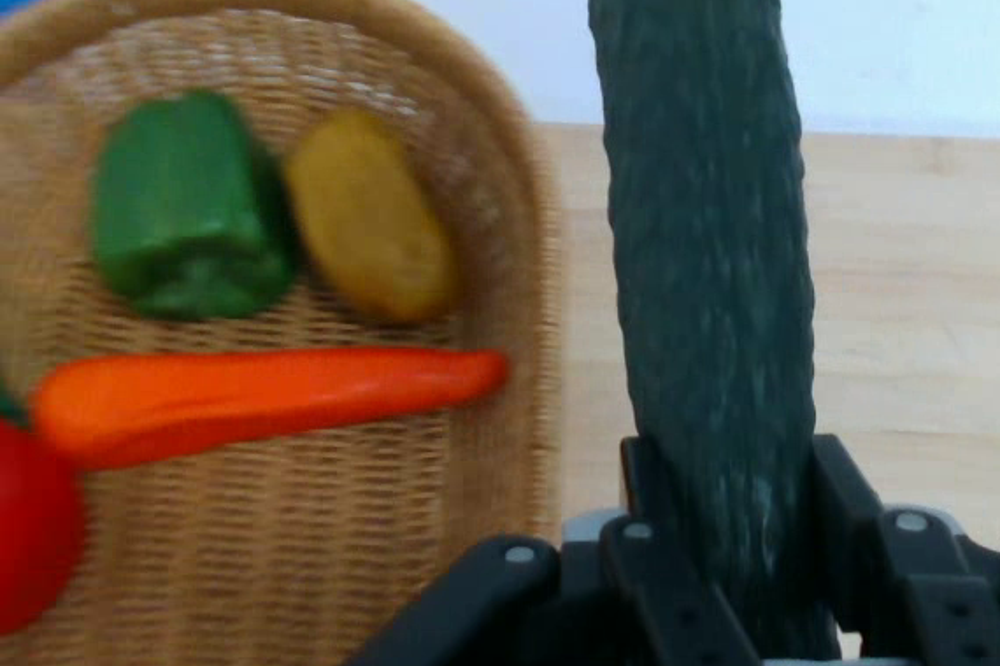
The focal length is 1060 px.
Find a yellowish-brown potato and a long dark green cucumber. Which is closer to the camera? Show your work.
Yellowish-brown potato: pixel (365, 218), depth ≈ 40.2 cm
Long dark green cucumber: pixel (711, 253), depth ≈ 17.3 cm
Compare the depths: 17.3 < 40.2
Answer: long dark green cucumber
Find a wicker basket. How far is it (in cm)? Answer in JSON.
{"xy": [265, 624], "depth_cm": 40.1}
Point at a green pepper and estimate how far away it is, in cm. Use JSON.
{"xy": [190, 211], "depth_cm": 38.8}
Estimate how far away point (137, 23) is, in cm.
42.7
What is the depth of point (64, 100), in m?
0.43
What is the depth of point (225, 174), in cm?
39.4
